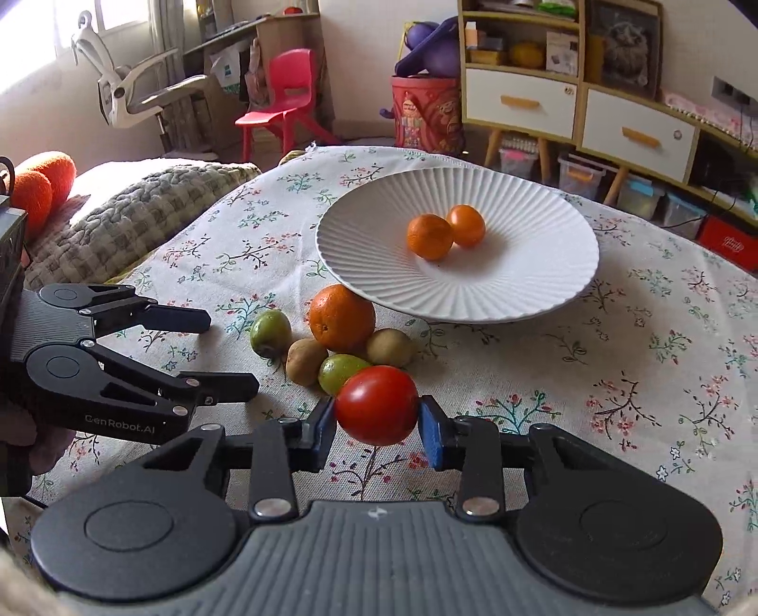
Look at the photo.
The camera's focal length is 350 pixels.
With one ping from a sonar on the camera, would it pick up the echo off the mandarin near column 430, row 234 after the one off the red tomato near column 377, row 403? -> Yes.
If the goal is to get the white ribbed plate near column 535, row 259 nearer the photo's vertical midline, should I tap its right or left side? -> Right.
Someone behind the camera has a finger on the orange tomato near column 467, row 223. Should I tell them to slide it left or right to reach the small green fruit near column 272, row 330? -> Left.
From the camera's view, which side of the small green fruit near column 272, row 330 faces away from the mandarin near column 430, row 234, right or left, so a sideways reach there won't hit the mandarin near column 430, row 234? -> Left.
Which of the red tomato near column 377, row 403 or the mandarin near column 430, row 234 survives longer if the picture is cropped downward from its top? -> The red tomato.
In photo terms, if a rope tied to the white ribbed plate near column 535, row 259 is pulled leftwards, does the white ribbed plate near column 535, row 259 move toward the centre or away from the centre? -> Toward the centre.
